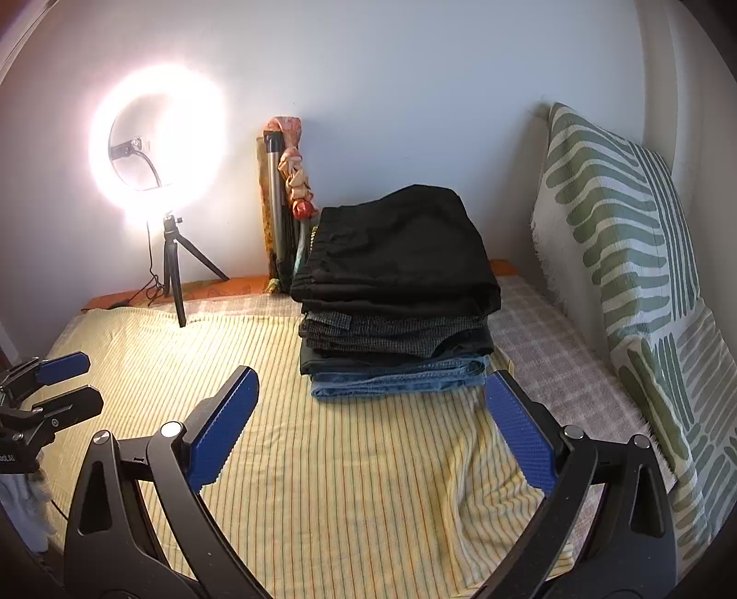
Operator: i need the depth for the spot at x=321, y=428
Robot: 0.309 meters
Operator: what's the real distance the spot at x=356, y=95 to the spot at x=192, y=435
Robot: 0.550 meters
Operator: Which of the spot at x=314, y=181 and the spot at x=475, y=496 is at the greater distance from the camera?
Robot: the spot at x=314, y=181
Operator: Which sits further from the lens, the spot at x=380, y=111 or the spot at x=192, y=435?
Robot: the spot at x=380, y=111
Operator: depth of the spot at x=356, y=95
Robot: 0.435 meters
Operator: How far into the scene is the spot at x=540, y=303, counting from the camera?
Robot: 0.499 meters
